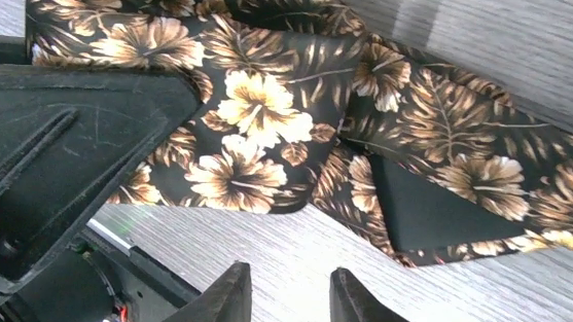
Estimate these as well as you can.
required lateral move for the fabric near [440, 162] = right
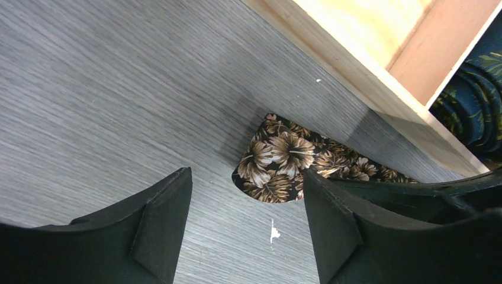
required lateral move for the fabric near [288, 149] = right
